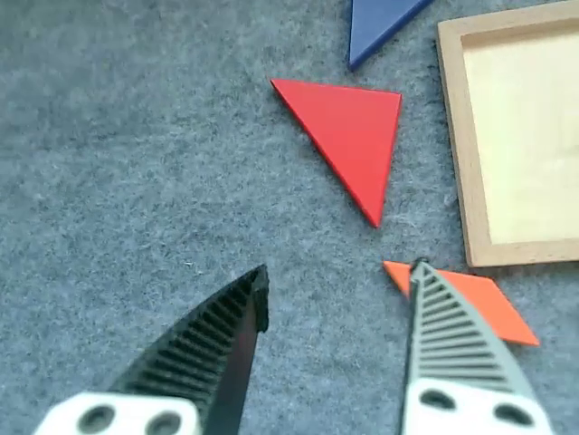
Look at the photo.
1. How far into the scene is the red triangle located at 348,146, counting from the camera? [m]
About 0.203 metres
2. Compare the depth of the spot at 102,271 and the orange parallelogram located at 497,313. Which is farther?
The spot at 102,271
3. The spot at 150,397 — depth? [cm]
About 7.8 centimetres
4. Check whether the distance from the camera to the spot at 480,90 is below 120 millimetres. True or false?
False
